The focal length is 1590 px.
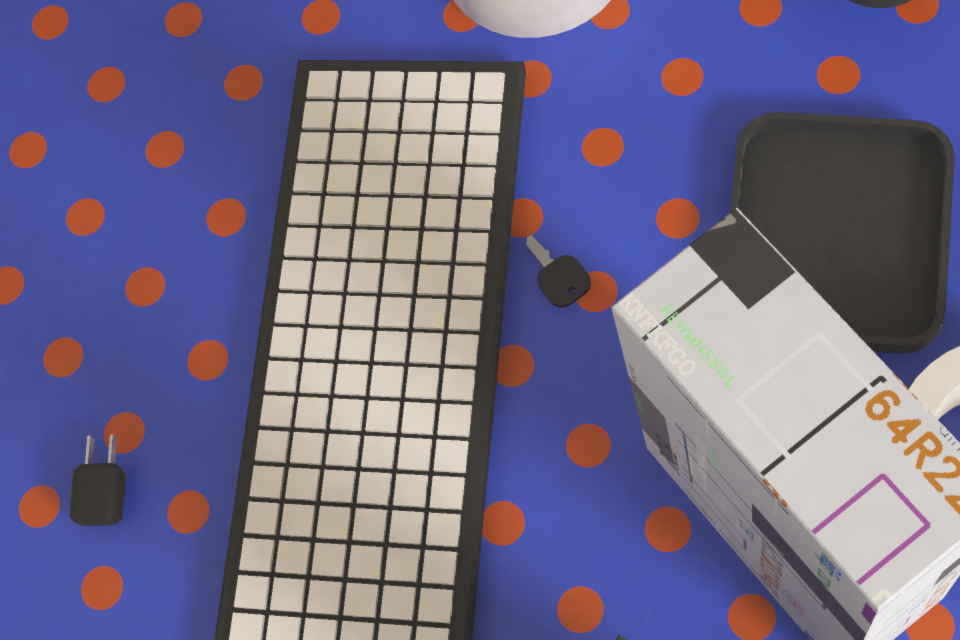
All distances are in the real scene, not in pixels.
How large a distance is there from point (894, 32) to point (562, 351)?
0.828 ft

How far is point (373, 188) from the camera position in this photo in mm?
864

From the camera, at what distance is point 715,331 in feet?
1.952

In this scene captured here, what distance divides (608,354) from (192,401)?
22.6 cm

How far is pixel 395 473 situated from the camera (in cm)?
81.3

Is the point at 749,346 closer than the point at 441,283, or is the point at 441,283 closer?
the point at 749,346

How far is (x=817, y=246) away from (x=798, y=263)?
1.4 cm

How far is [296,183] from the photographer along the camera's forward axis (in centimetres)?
87.3

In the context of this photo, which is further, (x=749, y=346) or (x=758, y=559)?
(x=758, y=559)

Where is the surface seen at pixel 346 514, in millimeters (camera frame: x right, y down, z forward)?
(-68, 99, 807)

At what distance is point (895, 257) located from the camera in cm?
81.9

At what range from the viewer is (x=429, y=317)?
835 millimetres

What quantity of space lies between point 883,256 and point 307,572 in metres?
0.337

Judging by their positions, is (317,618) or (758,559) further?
(317,618)

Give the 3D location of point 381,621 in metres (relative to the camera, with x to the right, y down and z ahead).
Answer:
(-0.049, 0.150, 0.790)

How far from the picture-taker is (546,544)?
2.635 ft

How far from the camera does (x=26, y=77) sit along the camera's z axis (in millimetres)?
944
